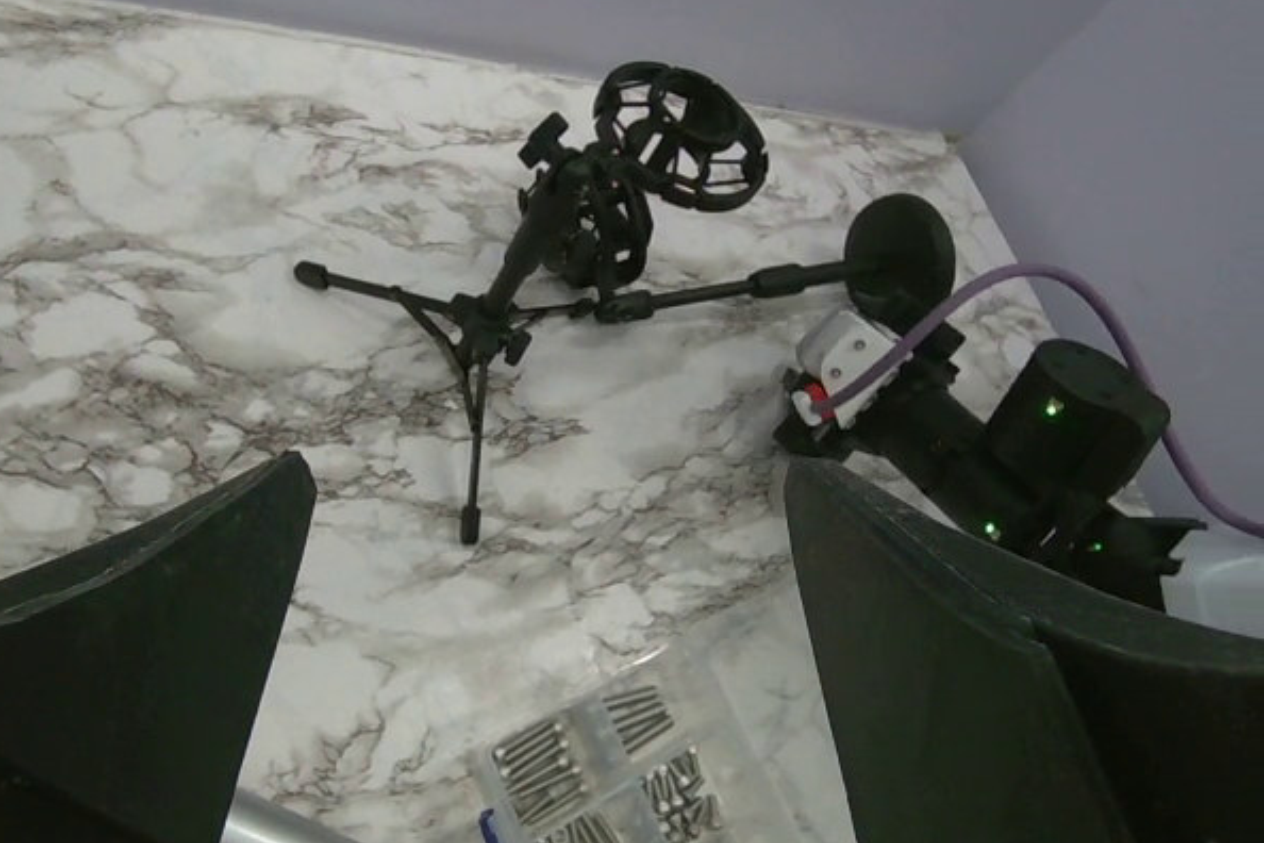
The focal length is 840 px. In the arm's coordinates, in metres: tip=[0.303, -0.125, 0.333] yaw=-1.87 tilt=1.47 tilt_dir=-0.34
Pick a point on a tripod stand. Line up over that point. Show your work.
Tripod stand: pixel (675, 141)
Going straight down, the gripper lands at: (307, 758)
Gap right in the image ≈ 0.102 m
Gap up in the image ≈ 0.259 m
Image right, in the arm's axes = (cos(yaw), sin(yaw)) = (cos(-1.87), sin(-1.87)) = (-0.295, -0.956)
Image up, in the arm's axes = (-sin(yaw), cos(yaw)) = (0.956, -0.295)
Move = gap right × image right + gap up × image up = 0.102 × (-0.295, -0.956) + 0.259 × (0.956, -0.295) = (0.218, -0.174) m
Target = tip + move = (0.303, -0.125) + (0.218, -0.174) = (0.521, -0.299) m
Distance to move = √(0.218² + (-0.174)²) = 0.279 m
Lined up already (within 0.02 m)? 0.279 ≥ 0.02, so no
